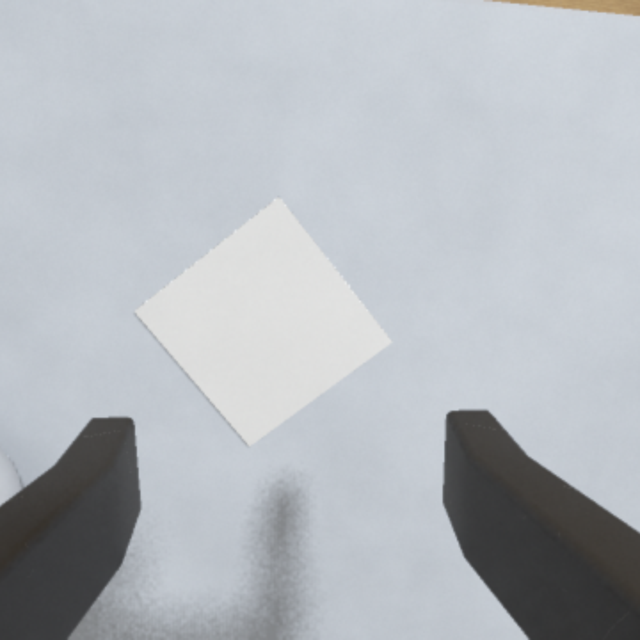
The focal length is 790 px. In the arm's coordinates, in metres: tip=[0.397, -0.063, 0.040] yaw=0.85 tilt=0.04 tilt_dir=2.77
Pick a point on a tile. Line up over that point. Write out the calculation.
Tile: pixel (264, 322)
Where the gripper would land: (292, 306)
Gap right in the picture ≈ -0.010 m
Gap up in the picture ≈ -0.006 m
Picture right, in the arm's axes = (cos(yaw), sin(yaw)) = (cos(0.85), sin(0.85)) = (0.660, 0.751)
Picture up, in the arm's axes = (-sin(yaw), cos(yaw)) = (-0.751, 0.660)
Move = gap right × picture right + gap up × picture up = -0.010 × (0.660, 0.751) + (-0.006) × (-0.751, 0.660) = (-0.002, -0.011) m
Target = tip + move = (0.397, -0.063) + (-0.002, -0.011) = (0.395, -0.074) m
Length of the move = √((-0.002)² + (-0.011)²) = 0.011 m
Lined up before moving (within 0.02 m)? 0.011 < 0.02, so yes
